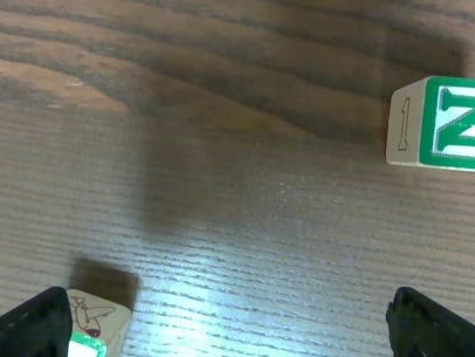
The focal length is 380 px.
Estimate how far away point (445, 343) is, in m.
0.069
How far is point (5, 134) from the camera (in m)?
0.161
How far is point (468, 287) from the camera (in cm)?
15.5
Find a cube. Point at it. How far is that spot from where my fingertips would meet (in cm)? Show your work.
Where the fingertips would meet: at (222, 311), depth ≈ 9.5 cm
Cube: at (451, 111), depth ≈ 12.3 cm
Forward = object depth - fingertip depth = 12.3 - 9.5 = 2.8 cm
Right of the fingertips ≈ 7.4 cm
Down from the fingertips ≈ -5.5 cm
Straight-line distance = √(forward² + right² + down²) = √(2.8² + 7.4² + (-5.5)²) = 9.6 cm
